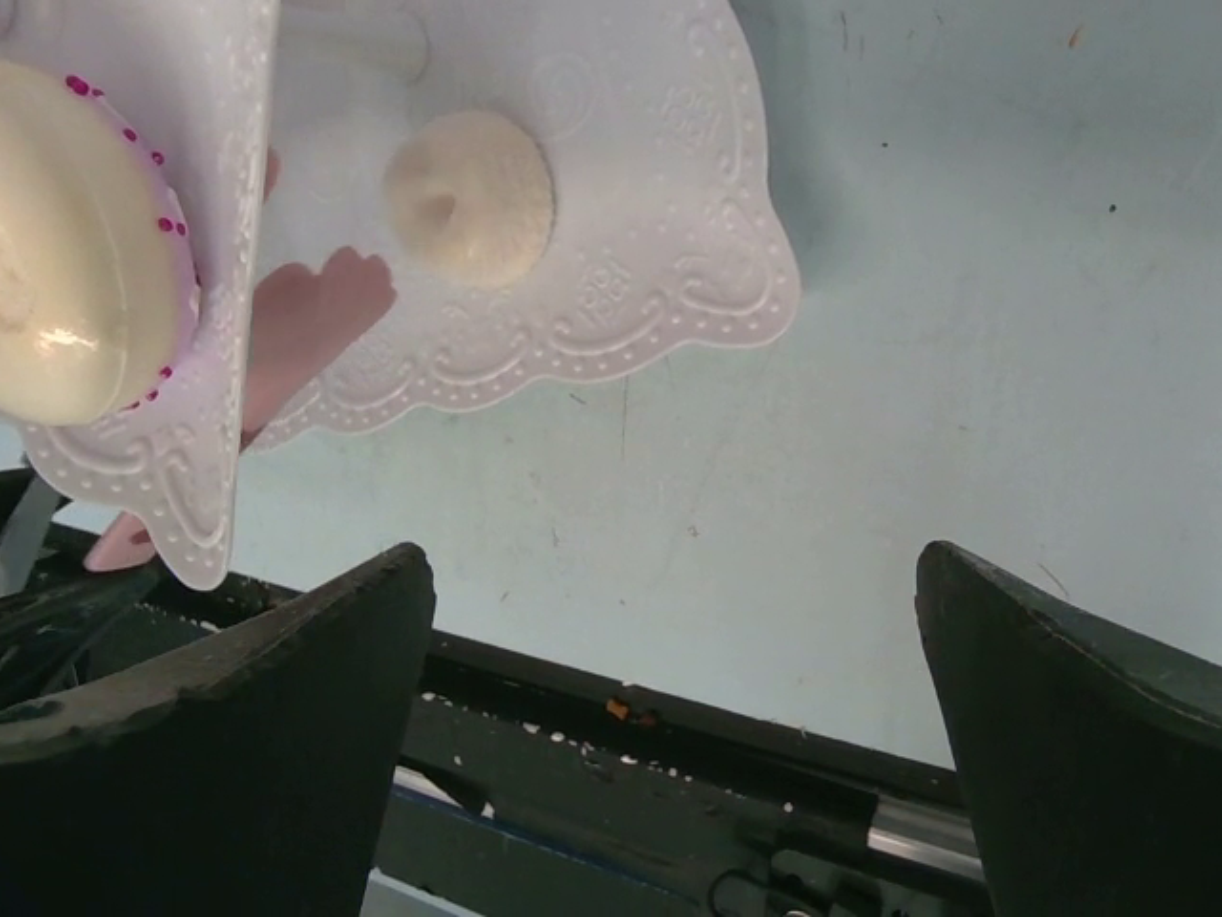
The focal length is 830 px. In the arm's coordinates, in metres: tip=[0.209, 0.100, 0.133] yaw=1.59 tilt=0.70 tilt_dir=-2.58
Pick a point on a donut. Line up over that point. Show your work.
Donut: at (21, 214)
Where the gripper would land: (836, 401)
Offset right in the picture ~ -0.103 m
Offset up in the picture ~ 0.061 m
Picture right, in the arm's axes = (cos(yaw), sin(yaw)) = (cos(1.59), sin(1.59)) = (-0.019, 1.000)
Picture up, in the arm's axes = (-sin(yaw), cos(yaw)) = (-1.000, -0.019)
Move = offset right * picture right + offset up * picture up = -0.103 * (-0.019, 1.000) + 0.061 * (-1.000, -0.019) = (-0.059, -0.104) m
Target = tip + move = (0.209, 0.100) + (-0.059, -0.104) = (0.150, -0.004) m
Distance to move = sqrt((-0.059)**2 + (-0.104)**2) = 0.120 m
Lined up before moving (within 0.02 m)? 0.120 >= 0.02, so no
